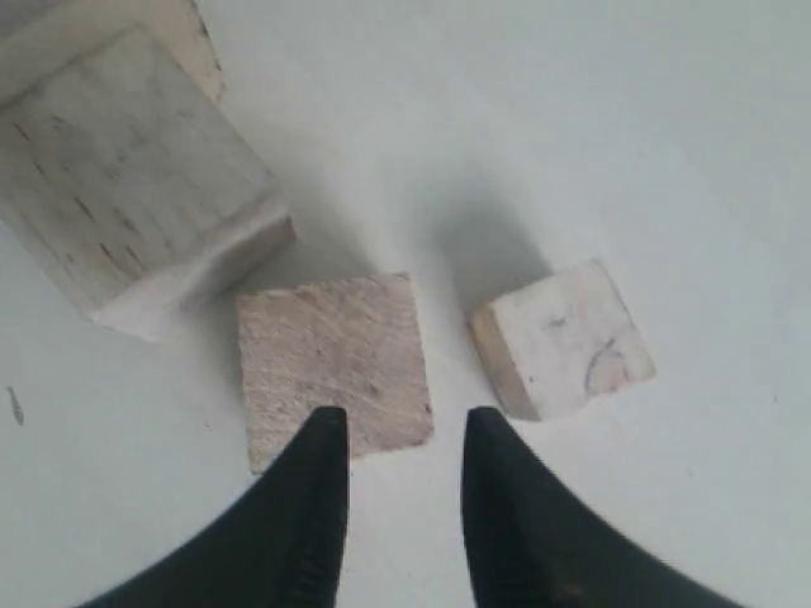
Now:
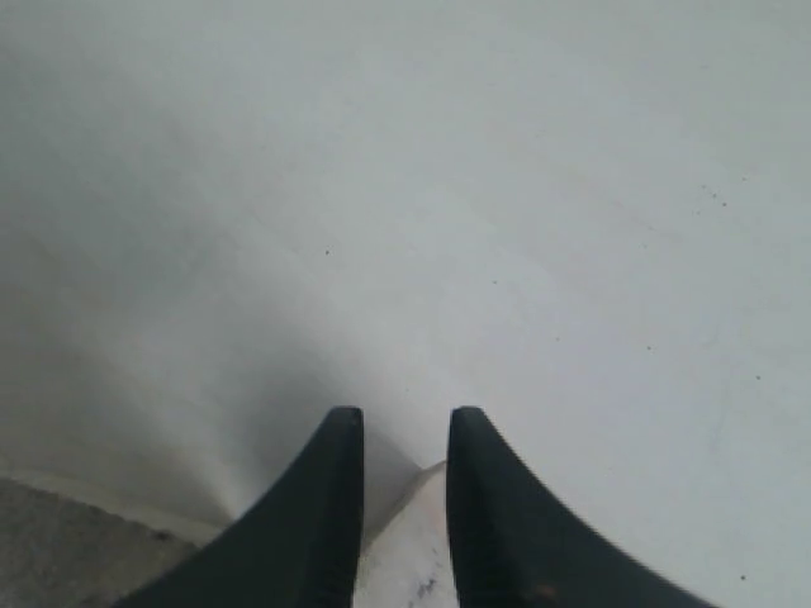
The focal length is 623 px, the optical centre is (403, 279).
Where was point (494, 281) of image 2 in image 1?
[633, 165]
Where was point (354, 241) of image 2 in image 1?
[529, 109]
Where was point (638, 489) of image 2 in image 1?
[706, 342]
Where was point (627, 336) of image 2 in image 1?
[729, 230]
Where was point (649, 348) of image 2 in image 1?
[744, 244]
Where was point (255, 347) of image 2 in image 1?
[442, 173]
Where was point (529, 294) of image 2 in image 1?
[658, 181]
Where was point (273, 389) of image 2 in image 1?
[450, 206]
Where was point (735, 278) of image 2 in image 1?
out of view
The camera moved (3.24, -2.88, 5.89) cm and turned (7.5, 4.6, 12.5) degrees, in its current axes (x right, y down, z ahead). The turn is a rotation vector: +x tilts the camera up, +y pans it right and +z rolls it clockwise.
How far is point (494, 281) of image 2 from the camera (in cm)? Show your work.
In image 1: (633, 165)
Lens distortion: small
Without the rotation = (633, 165) rotated by (-7.5, -4.6, -12.5) degrees = (554, 209)
Parallax in y = 209 - 281 = -72 px
Pixels from centre = 209 - 279 = -70 px
Depth = (focal length × move down - pixels from centre × move ahead) / parallax = (623 × (-2.88) - (-70) × 5.89) / (-72) = (-1794.24 - (-412.3)) / (-72) = -1381.94 / (-72) = 19.2 cm
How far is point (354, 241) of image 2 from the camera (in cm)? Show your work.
In image 1: (529, 109)
Lens distortion: small
Without the rotation = (529, 109) rotated by (-7.5, -4.6, -12.5) degrees = (446, 178)
Parallax in x = 446 - 354 = 92 px
Pixels from centre = 446 - 403 = 43 px
Depth = (focal length × move right - pixels from centre × move ahead) / parallax = (623 × 3.24 - 43 × 5.89) / 92 = (2018.52 - 253.27) / 92 = 1765.25 / 92 = 19.2 cm
